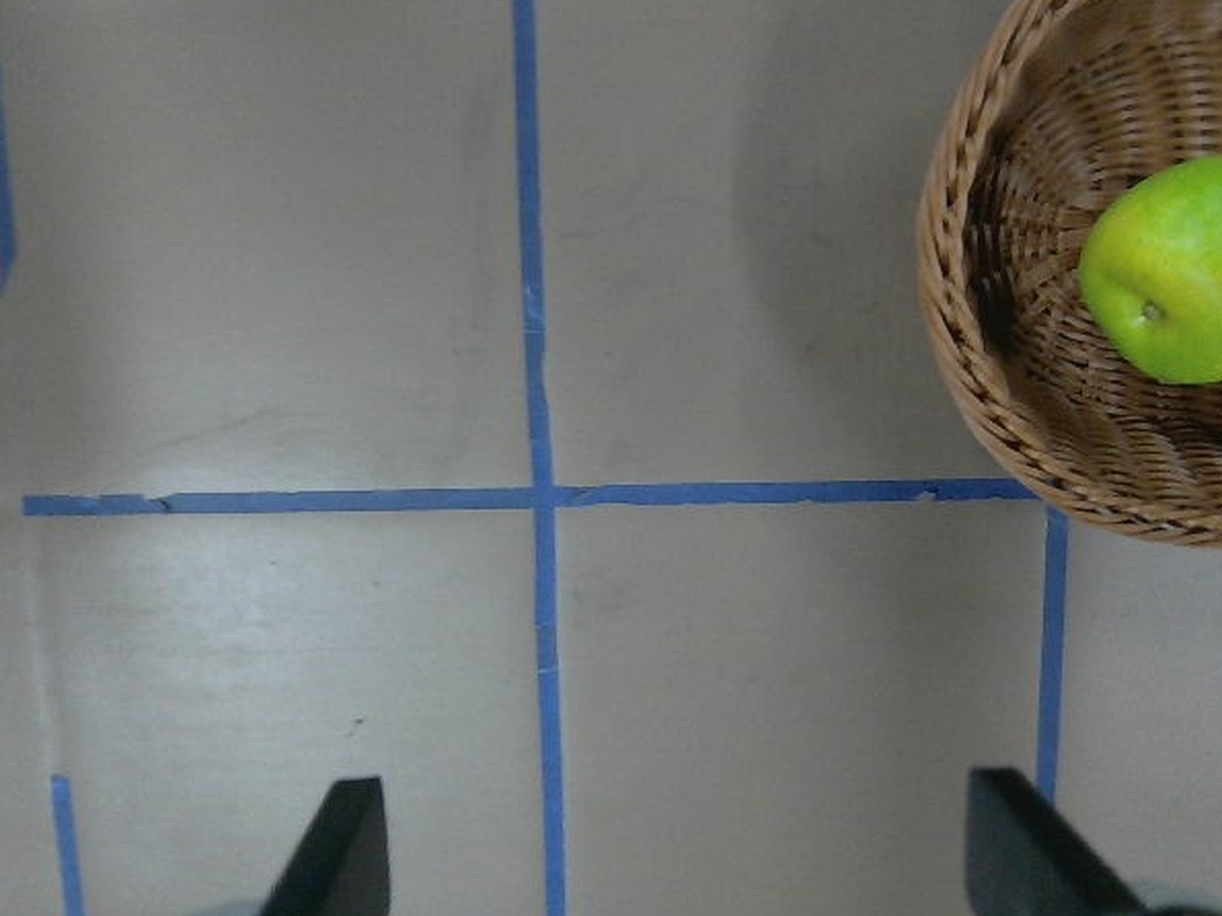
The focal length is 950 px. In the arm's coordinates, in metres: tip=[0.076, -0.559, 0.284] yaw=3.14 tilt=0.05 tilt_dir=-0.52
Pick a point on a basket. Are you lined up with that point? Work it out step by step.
Basket: at (1114, 74)
Where the gripper would land: (654, 532)
Error right in the picture ≈ 0.196 m
Error up in the picture ≈ 0.195 m
Picture right, in the arm's axes = (cos(yaw), sin(yaw)) = (cos(3.14), sin(3.14)) = (-1.000, 0.002)
Picture up, in the arm's axes = (-sin(yaw), cos(yaw)) = (-0.002, -1.000)
Move = error right × picture right + error up × picture up = 0.196 × (-1.000, 0.002) + 0.195 × (-0.002, -1.000) = (-0.196, -0.195) m
Goal = tip + move = (0.076, -0.559) + (-0.196, -0.195) = (-0.120, -0.754) m
Length of the move = √((-0.196)² + (-0.195)²) = 0.276 m
Lined up (within 0.02 m)? 0.276 ≥ 0.02, so no
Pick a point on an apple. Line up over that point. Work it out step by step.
Apple: at (1167, 253)
Where the gripper would land: (654, 532)
Error right in the picture ≈ 0.187 m
Error up in the picture ≈ 0.113 m
Picture right, in the arm's axes = (cos(yaw), sin(yaw)) = (cos(3.14), sin(3.14)) = (-1.000, 0.002)
Picture up, in the arm's axes = (-sin(yaw), cos(yaw)) = (-0.002, -1.000)
Move = error right × picture right + error up × picture up = 0.187 × (-1.000, 0.002) + 0.113 × (-0.002, -1.000) = (-0.187, -0.113) m
Goal = tip + move = (0.076, -0.559) + (-0.187, -0.113) = (-0.111, -0.672) m
Length of the move = √((-0.187)² + (-0.113)²) = 0.218 m
Already lined up (within 0.02 m)? 0.218 ≥ 0.02, so no
